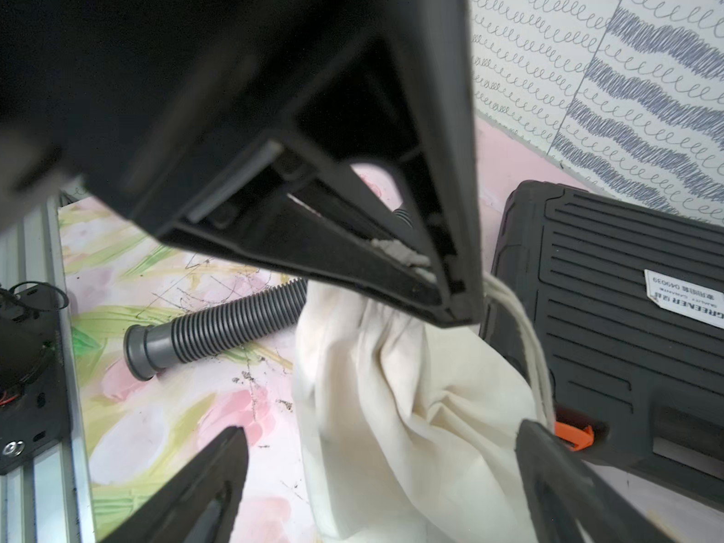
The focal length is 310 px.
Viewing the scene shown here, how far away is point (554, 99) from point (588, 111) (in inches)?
2.32

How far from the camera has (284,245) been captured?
73 millimetres

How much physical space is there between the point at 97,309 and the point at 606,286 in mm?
571

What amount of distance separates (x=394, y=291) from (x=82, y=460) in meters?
0.38

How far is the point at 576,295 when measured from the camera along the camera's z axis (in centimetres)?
28.6

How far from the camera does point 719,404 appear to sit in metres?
0.23

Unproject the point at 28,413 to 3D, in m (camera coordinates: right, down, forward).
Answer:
(-0.322, 0.128, 0.319)

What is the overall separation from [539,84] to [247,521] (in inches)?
26.79

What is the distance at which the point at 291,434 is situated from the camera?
1.007 feet

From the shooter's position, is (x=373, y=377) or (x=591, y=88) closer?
(x=373, y=377)

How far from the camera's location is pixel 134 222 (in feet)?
0.18

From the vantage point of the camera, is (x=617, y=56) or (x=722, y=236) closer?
(x=722, y=236)

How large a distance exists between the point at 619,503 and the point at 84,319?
50.4 centimetres

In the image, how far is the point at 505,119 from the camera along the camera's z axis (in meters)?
0.59

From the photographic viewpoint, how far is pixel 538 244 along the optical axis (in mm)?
319

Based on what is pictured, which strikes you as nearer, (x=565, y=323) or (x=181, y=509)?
(x=181, y=509)

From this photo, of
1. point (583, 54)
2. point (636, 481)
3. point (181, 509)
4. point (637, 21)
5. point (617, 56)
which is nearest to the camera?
point (181, 509)

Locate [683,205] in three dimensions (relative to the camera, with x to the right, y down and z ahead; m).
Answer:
(0.458, -0.087, 0.410)

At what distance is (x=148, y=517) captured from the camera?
2.58 inches

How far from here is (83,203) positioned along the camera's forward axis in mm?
500

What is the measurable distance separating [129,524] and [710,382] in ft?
1.23

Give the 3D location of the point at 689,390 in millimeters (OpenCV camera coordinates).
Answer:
(265, 89, 234)

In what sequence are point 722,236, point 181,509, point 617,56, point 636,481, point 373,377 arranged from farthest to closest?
point 617,56 > point 722,236 > point 636,481 > point 373,377 > point 181,509
